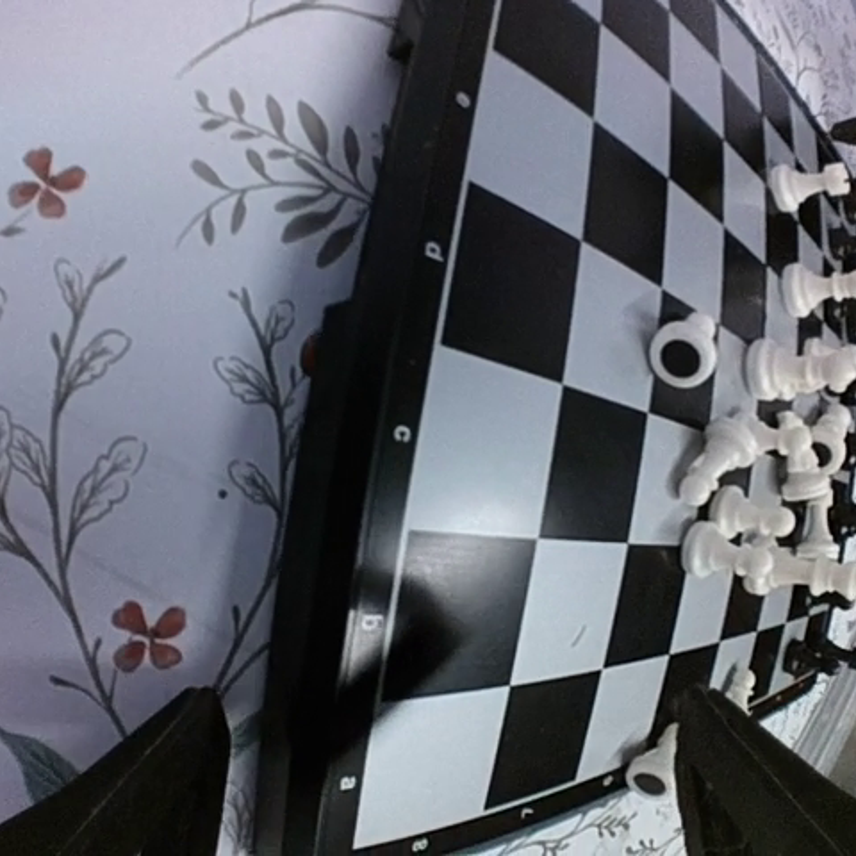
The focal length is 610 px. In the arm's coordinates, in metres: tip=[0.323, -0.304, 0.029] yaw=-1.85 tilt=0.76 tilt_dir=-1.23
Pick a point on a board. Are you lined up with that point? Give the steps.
Board: at (589, 150)
Spot straight below the gripper: (400, 695)
Error right in the image ≈ 0.054 m
Error up in the image ≈ 0.114 m
Image right, in the arm's axes = (cos(yaw), sin(yaw)) = (cos(-1.85), sin(-1.85)) = (-0.276, -0.961)
Image up, in the arm's axes = (-sin(yaw), cos(yaw)) = (0.961, -0.276)
Move = error right * image right + error up * image up = 0.054 * (-0.276, -0.961) + 0.114 * (0.961, -0.276) = (0.095, -0.083) m
New position = tip + move = (0.323, -0.304) + (0.095, -0.083) = (0.418, -0.387) m
Length of the move = sqrt(0.095^2 + (-0.083)^2) = 0.126 m
Lined up (within 0.02 m)? 0.126 >= 0.02, so no
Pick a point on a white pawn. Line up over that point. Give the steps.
White pawn: at (792, 186)
Spot straight below the gripper: (400, 695)
Error right in the image ≈ 0.178 m
Error up in the image ≈ 0.140 m
Image right, in the arm's axes = (cos(yaw), sin(yaw)) = (cos(-1.85), sin(-1.85)) = (-0.276, -0.961)
Image up, in the arm's axes = (-sin(yaw), cos(yaw)) = (0.961, -0.276)
Move = error right * image right + error up * image up = 0.178 * (-0.276, -0.961) + 0.140 * (0.961, -0.276) = (0.085, -0.210) m
New position = tip + move = (0.323, -0.304) + (0.085, -0.210) = (0.408, -0.514) m
Length of the move = sqrt(0.085^2 + (-0.210)^2) = 0.227 m
Already lined up (within 0.02 m)? 0.227 >= 0.02, so no
